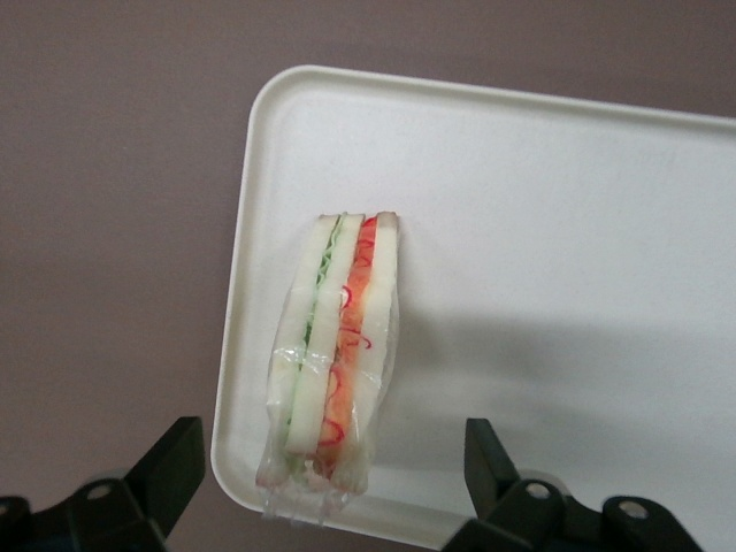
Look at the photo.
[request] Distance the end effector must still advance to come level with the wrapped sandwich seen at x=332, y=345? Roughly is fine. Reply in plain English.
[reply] To be level with the wrapped sandwich seen at x=332, y=345, the gripper must still advance 4 cm.
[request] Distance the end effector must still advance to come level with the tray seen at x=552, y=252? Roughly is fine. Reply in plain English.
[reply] To be level with the tray seen at x=552, y=252, the gripper must still advance 10 cm.
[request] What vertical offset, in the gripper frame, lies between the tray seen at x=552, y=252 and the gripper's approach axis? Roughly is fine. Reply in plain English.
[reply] In the gripper's frame, the tray seen at x=552, y=252 sits relative to its pointing line, up or down, at 5 cm up.
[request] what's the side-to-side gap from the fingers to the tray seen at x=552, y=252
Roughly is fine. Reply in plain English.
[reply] The lateral offset of the tray seen at x=552, y=252 from the gripper fingertips is 11 cm to the right.
